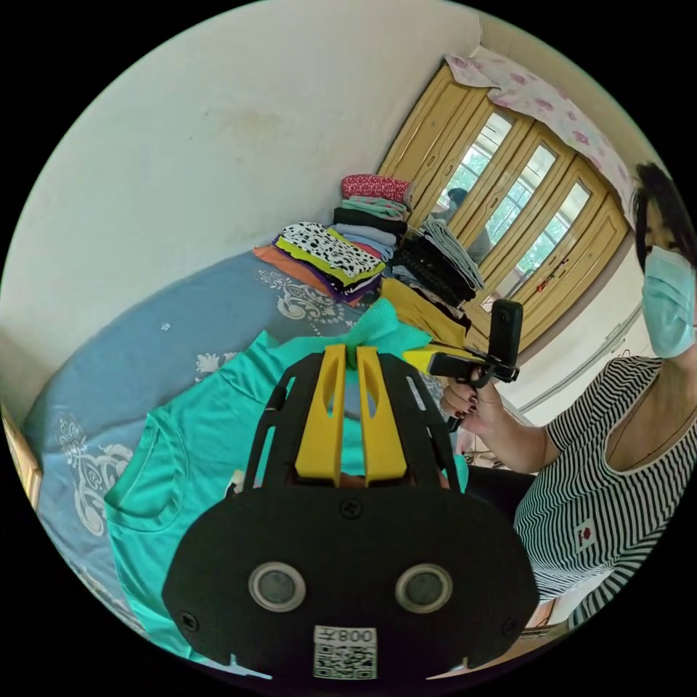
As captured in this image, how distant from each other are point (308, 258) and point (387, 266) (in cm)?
75.1

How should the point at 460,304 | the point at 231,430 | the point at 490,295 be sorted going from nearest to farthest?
the point at 231,430 → the point at 460,304 → the point at 490,295

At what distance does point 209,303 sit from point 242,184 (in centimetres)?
59.9

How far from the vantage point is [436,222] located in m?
1.102

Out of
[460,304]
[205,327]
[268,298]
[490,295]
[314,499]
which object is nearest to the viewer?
[314,499]

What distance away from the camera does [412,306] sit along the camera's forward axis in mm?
1022

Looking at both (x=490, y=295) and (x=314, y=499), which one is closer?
(x=314, y=499)

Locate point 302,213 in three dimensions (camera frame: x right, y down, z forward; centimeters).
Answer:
(-34.9, -100.4, 122.1)

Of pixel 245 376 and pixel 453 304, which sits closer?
pixel 245 376

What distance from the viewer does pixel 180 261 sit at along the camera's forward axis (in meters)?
0.657

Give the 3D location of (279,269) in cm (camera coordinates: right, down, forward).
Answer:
(-39.7, -47.1, 103.5)

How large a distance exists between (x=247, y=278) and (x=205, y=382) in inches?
23.40

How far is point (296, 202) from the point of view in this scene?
43.49 inches

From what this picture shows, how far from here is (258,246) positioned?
106.4 centimetres

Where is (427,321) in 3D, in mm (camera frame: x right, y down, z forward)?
(379, -165, 974)

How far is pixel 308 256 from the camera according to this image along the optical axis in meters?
0.966

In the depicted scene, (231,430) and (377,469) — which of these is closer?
(377,469)

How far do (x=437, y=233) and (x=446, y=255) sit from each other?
0.165 metres

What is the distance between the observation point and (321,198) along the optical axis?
1282 mm

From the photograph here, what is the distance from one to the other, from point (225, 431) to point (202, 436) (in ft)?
0.230

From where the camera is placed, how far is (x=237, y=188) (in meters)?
0.675

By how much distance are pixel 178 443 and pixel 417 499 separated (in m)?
0.629

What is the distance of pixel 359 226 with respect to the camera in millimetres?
1391
